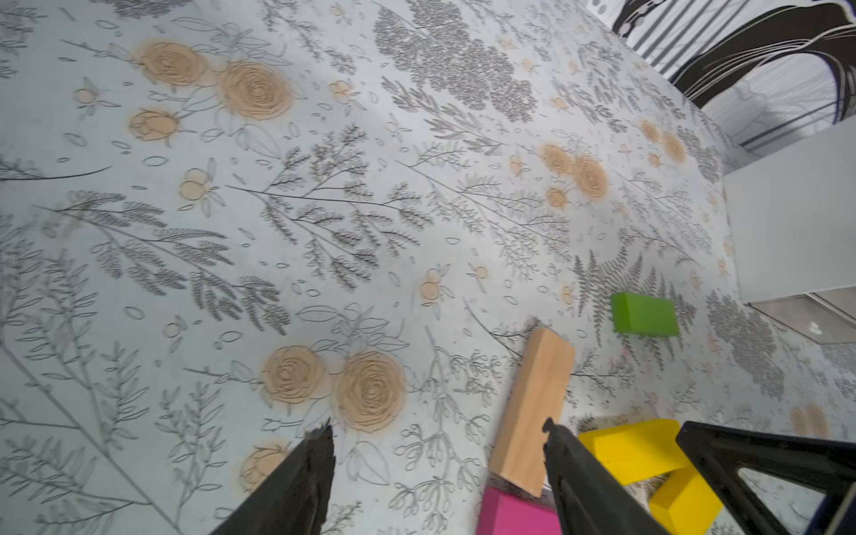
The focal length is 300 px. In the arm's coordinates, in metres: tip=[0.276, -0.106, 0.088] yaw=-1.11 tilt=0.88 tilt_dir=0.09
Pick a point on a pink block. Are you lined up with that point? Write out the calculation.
Pink block: at (509, 515)
Spot straight below the gripper: (375, 414)
Offset right in the picture ≈ 0.071 m
Offset up in the picture ≈ -0.048 m
Picture right, in the arm's axes = (cos(yaw), sin(yaw)) = (cos(-1.11), sin(-1.11)) = (0.445, -0.896)
Picture up, in the arm's axes = (-sin(yaw), cos(yaw)) = (0.896, 0.445)
Move = offset right · picture right + offset up · picture up = 0.071 · (0.445, -0.896) + (-0.048) · (0.896, 0.445) = (-0.011, -0.085) m
Goal = tip + move = (0.276, -0.106) + (-0.011, -0.085) = (0.265, -0.191) m
Length of the move = √((-0.011)² + (-0.085)²) = 0.086 m
Lined up (within 0.02 m)? 0.086 ≥ 0.02, so no
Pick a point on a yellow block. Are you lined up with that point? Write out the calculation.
Yellow block: at (637, 450)
Spot straight below the gripper: (375, 414)
Offset right in the picture ≈ 0.185 m
Offset up in the picture ≈ -0.028 m
Picture right, in the arm's axes = (cos(yaw), sin(yaw)) = (cos(-1.11), sin(-1.11)) = (0.445, -0.896)
Picture up, in the arm's axes = (-sin(yaw), cos(yaw)) = (0.896, 0.445)
Move = offset right · picture right + offset up · picture up = 0.185 · (0.445, -0.896) + (-0.028) · (0.896, 0.445) = (0.057, -0.178) m
Goal = tip + move = (0.276, -0.106) + (0.057, -0.178) = (0.333, -0.284) m
Length of the move = √(0.057² + (-0.178)²) = 0.187 m
Lined up (within 0.02 m)? 0.187 ≥ 0.02, so no
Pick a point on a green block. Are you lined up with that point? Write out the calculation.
Green block: at (643, 314)
Spot straight below the gripper: (375, 414)
Offset right in the picture ≈ 0.213 m
Offset up in the picture ≈ 0.063 m
Picture right, in the arm's axes = (cos(yaw), sin(yaw)) = (cos(-1.11), sin(-1.11)) = (0.445, -0.896)
Picture up, in the arm's axes = (-sin(yaw), cos(yaw)) = (0.896, 0.445)
Move = offset right · picture right + offset up · picture up = 0.213 · (0.445, -0.896) + 0.063 · (0.896, 0.445) = (0.151, -0.163) m
Goal = tip + move = (0.276, -0.106) + (0.151, -0.163) = (0.427, -0.269) m
Length of the move = √(0.151² + (-0.163)²) = 0.222 m
Lined up (within 0.02 m)? 0.222 ≥ 0.02, so no
